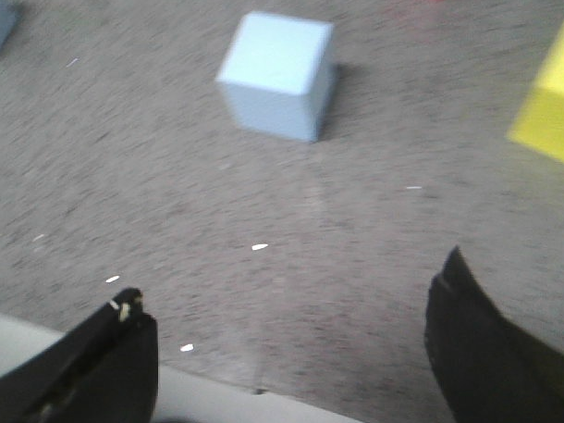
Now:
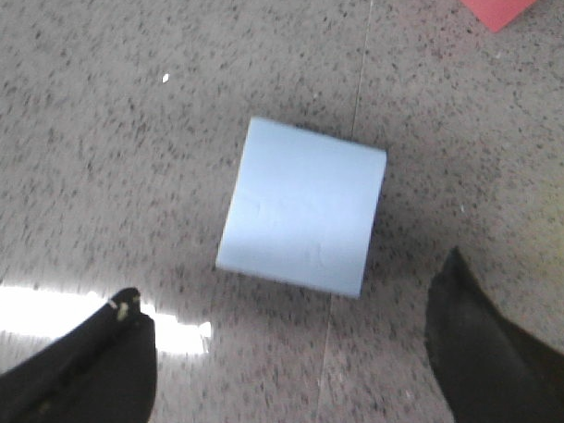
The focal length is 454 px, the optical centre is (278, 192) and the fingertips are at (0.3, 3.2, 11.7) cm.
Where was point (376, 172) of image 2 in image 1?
[321, 34]
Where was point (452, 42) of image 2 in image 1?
[405, 8]
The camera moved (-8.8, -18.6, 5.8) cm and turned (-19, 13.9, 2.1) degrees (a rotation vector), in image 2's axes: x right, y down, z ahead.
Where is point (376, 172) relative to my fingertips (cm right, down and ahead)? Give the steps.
Same point in image 1: (321, 34)
Lens distortion: small
Corrected for the turn = (321, 34) rotated by (19, -13.9, -2.1) degrees = (196, -168)
Shift in y = -168 - 172 = -340 px
Pixels from centre = -168 - 192 = -360 px
Depth = (focal length * move down - pixels from centre * move ahead) / shift = (454 * (-18.6) - (-360) * 5.8) / (-340) = (-8444.4 - (-2088)) / (-340) = -6356.4 / (-340) = 18.7 cm
Right of the camera = (x - centre x) * depth / focal length = (376 - 278) * 18.7 / 454 = 4.0 cm
Down from the camera = (y - centre y) * depth / focal length = (172 - 192) * 18.7 / 454 = -0.8 cm
From the fingertips = (right, down, depth) - fingertips = (4.0, -0.8, 18.7) - (0.3, 3.2, 11.7) = (3.7, -4.0, 7.0) cm
Between the fingers? no
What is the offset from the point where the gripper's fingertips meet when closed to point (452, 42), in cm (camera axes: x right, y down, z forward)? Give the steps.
Same point in image 1: (405, 8)
Lens distortion: small
Corrected for the turn = (405, 8) rotated by (19, -13.9, -2.1) degrees = (295, -194)
Shift in y = -194 - 42 = -236 px
Pixels from centre = -194 - 192 = -386 px
Depth = (focal length * move down - pixels from centre * move ahead) / shift = (454 * (-18.6) - (-386) * 5.8) / (-236) = (-8444.4 - (-2238.8)) / (-236) = -6205.6 / (-236) = 26.3 cm
Right of the camera = (x - centre x) * depth / focal length = (452 - 278) * 26.3 / 454 = 10.1 cm
Down from the camera = (y - centre y) * depth / focal length = (42 - 192) * 26.3 / 454 = -8.7 cm
From the fingertips = (right, down, depth) - fingertips = (10.1, -8.7, 26.3) - (0.3, 3.2, 11.7) = (9.8, -11.9, 14.6) cm
Between the fingers? no
